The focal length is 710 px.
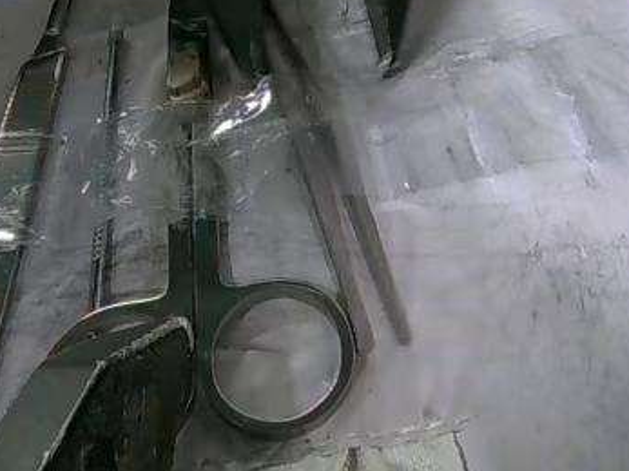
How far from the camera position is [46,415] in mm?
66

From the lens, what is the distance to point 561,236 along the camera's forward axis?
11.5cm

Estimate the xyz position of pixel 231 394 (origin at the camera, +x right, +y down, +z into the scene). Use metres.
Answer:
(-0.012, 0.023, 0.103)

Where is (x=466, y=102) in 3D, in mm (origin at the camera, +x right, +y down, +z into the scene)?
(31, -27, 144)

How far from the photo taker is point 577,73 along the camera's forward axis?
144mm

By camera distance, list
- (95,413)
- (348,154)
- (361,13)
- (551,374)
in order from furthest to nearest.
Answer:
(361,13) > (348,154) > (551,374) > (95,413)

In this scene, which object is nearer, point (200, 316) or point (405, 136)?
point (200, 316)

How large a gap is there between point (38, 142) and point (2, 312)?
0.141ft

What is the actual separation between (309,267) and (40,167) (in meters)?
0.058

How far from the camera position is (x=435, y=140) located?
138 millimetres

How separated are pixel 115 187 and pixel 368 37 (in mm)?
69

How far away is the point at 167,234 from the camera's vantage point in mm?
124

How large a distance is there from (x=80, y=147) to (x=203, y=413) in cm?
6.6

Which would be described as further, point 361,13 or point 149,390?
point 361,13

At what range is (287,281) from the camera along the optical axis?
0.116 metres

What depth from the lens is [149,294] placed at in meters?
0.116

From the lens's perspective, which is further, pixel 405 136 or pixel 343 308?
pixel 405 136

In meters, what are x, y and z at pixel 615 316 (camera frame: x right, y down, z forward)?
(0.045, 0.012, 0.104)

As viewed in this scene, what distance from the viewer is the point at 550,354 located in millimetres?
101

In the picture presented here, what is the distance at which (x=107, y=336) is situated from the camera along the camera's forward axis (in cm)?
8.5

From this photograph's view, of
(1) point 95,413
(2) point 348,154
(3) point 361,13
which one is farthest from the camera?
(3) point 361,13

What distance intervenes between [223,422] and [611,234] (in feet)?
0.226

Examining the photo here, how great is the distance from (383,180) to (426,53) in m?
0.042
